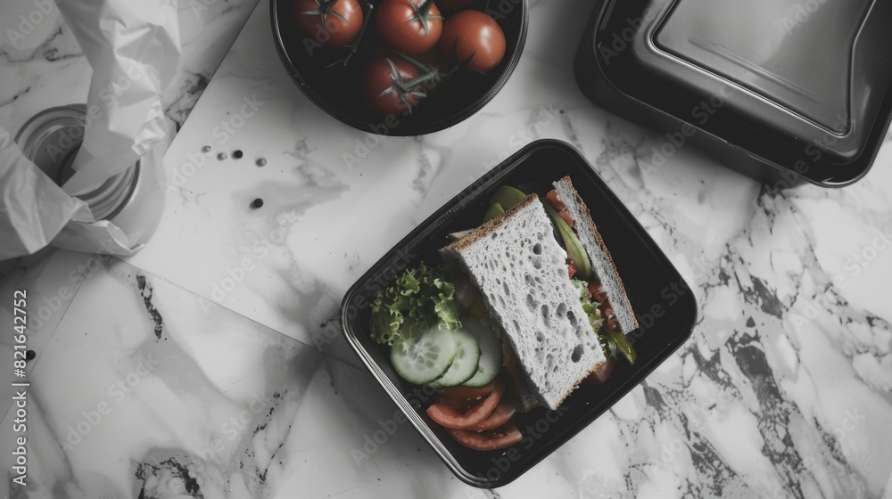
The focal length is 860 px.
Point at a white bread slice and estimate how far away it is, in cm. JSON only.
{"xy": [531, 298], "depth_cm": 52.7}
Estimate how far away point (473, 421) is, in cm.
51.6
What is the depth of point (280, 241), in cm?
55.1
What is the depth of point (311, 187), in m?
0.556
